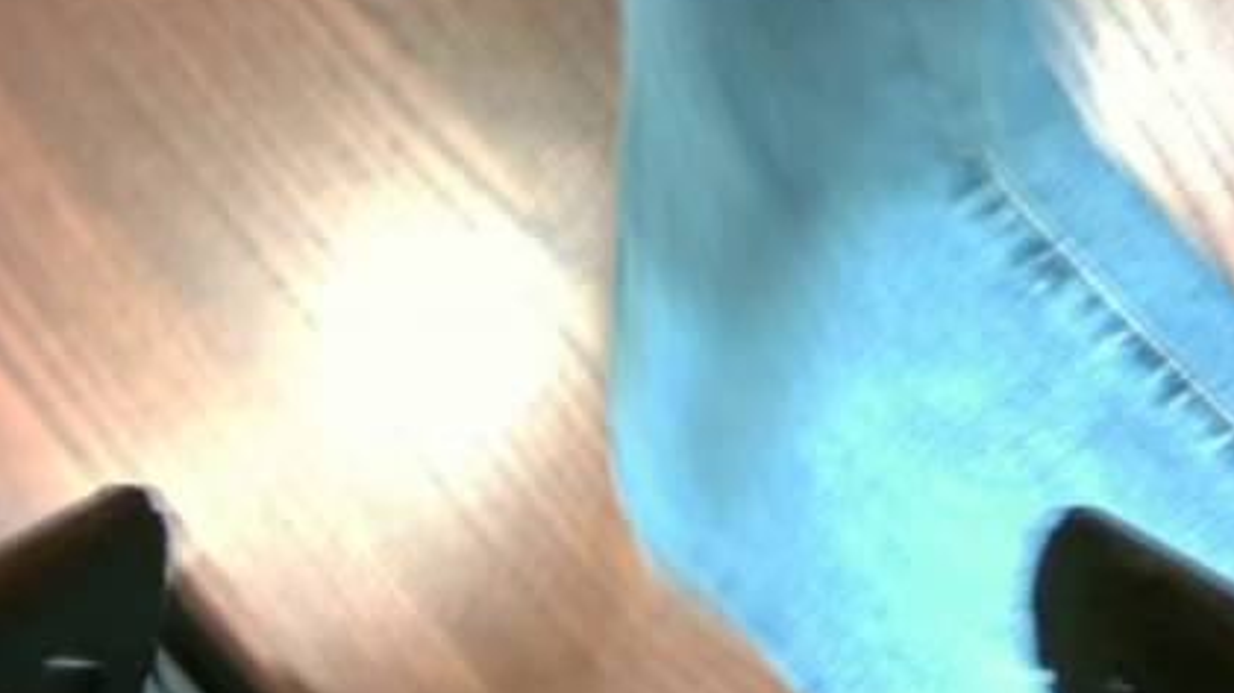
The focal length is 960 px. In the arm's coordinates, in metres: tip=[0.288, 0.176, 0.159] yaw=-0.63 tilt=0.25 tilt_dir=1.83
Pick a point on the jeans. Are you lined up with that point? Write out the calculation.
Jeans: pixel (941, 353)
Going straight down, the gripper lands at: (730, 152)
Error right in the image: about 0.059 m
Error up in the image: about -0.052 m
Image right, in the arm's axes = (cos(yaw), sin(yaw)) = (cos(-0.63), sin(-0.63)) = (0.808, -0.589)
Image up, in the arm's axes = (-sin(yaw), cos(yaw)) = (0.589, 0.808)
Move = error right * image right + error up * image up = 0.059 * (0.808, -0.589) + (-0.052) * (0.589, 0.808) = (0.017, -0.077) m
Target = tip + move = (0.288, 0.176) + (0.017, -0.077) = (0.305, 0.099) m
Length of the move = sqrt(0.017^2 + (-0.077)^2) = 0.079 m
Lined up (within 0.02 m)? 0.079 >= 0.02, so no
